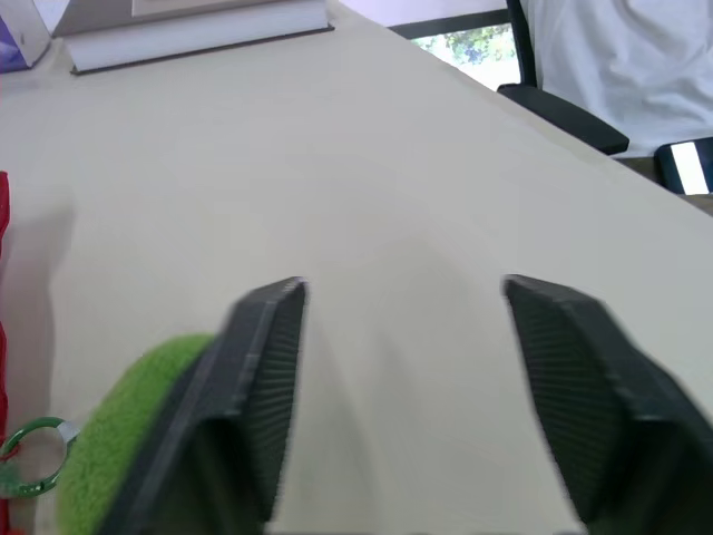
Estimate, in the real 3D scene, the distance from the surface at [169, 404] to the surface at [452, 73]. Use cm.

36.0

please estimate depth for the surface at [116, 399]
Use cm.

12.6

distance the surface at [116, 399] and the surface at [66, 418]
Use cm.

3.7

